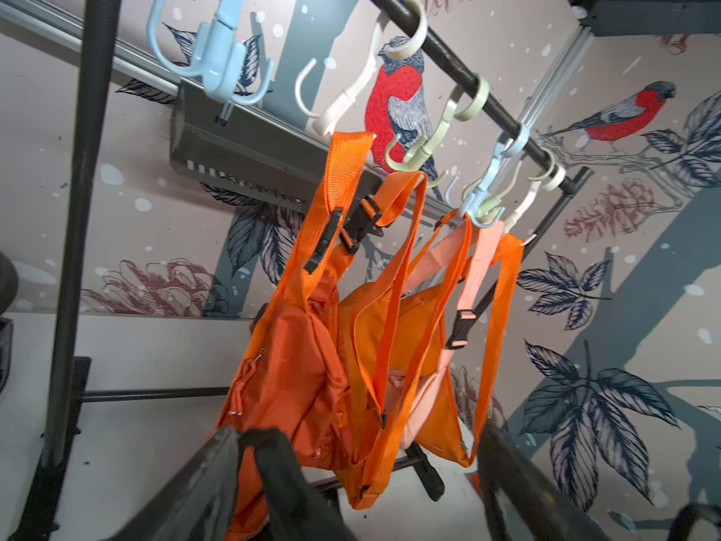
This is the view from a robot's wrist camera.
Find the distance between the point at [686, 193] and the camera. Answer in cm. 58.4
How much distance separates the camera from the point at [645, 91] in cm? 65.8
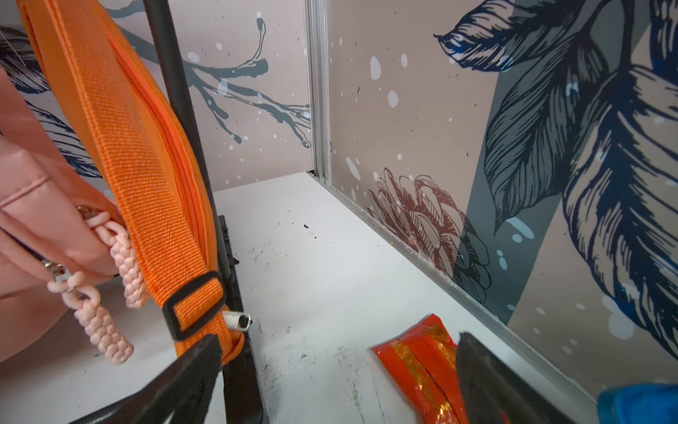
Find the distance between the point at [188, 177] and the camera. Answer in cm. 17.7
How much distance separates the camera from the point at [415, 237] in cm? 42.5
